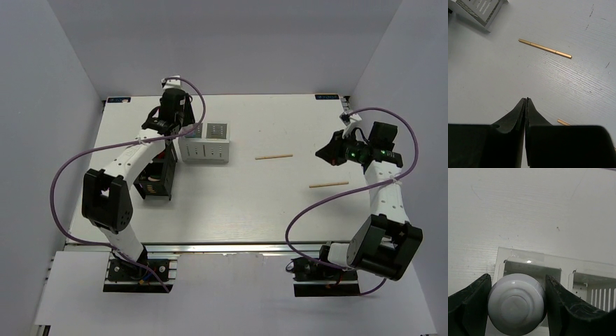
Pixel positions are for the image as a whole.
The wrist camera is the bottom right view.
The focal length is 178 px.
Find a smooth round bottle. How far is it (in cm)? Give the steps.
Position in the image: (517, 304)
Endpoints: (487, 304), (545, 304)
Span in pixels = 545 − 487 = 58 px
Actual span ≈ 4.0 cm
Depth = focal length × actual span / span in pixels = 178 × 4.0 / 58 = 12.3 cm
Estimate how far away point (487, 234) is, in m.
0.360
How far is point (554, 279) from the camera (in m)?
0.128
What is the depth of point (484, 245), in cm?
35.4
